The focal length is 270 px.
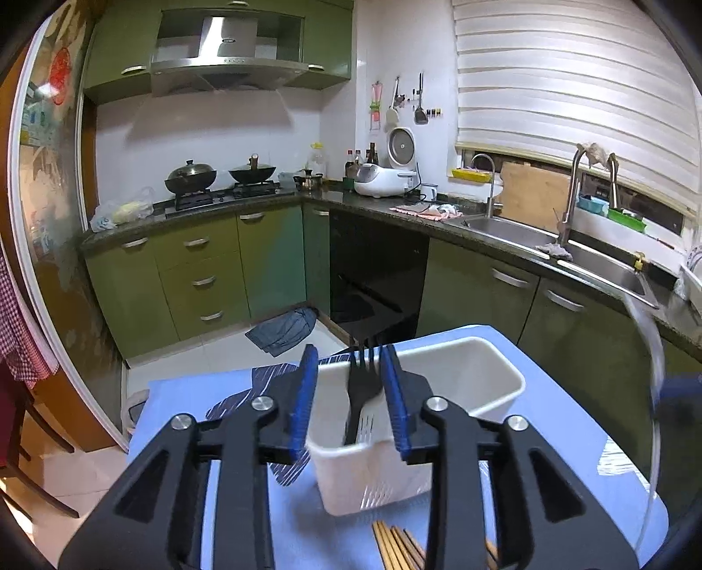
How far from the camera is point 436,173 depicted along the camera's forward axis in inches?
53.51

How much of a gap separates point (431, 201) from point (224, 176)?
137.7 cm

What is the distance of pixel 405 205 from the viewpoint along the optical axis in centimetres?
114.9

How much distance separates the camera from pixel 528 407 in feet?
0.956

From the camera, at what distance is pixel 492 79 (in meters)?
0.947

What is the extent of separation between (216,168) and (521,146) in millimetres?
1850

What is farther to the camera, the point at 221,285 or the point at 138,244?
the point at 221,285

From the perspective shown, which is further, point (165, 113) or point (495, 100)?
point (165, 113)

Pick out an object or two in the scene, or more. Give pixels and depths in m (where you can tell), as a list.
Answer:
- black plastic fork (362, 377)
- table (549, 395): 0.303 m
- white plastic bin (483, 373): 0.182 m
- stove (220, 193): 1.485 m
- steel sink (592, 259)
- crumpled grey cloth (285, 329): 1.661 m

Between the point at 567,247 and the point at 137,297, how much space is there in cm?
196.2

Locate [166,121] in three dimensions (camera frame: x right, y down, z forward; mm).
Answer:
(-1187, -1078, 1208)

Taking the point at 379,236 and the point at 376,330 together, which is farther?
the point at 376,330

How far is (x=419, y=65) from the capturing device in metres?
1.175

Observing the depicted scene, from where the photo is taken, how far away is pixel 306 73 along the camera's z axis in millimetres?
1335

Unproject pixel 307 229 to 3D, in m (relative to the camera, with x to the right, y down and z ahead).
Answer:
(-0.245, -0.340, 1.548)

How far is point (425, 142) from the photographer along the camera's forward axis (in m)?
1.350

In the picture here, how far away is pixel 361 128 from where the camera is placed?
163.1cm

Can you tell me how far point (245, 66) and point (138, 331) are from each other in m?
1.589
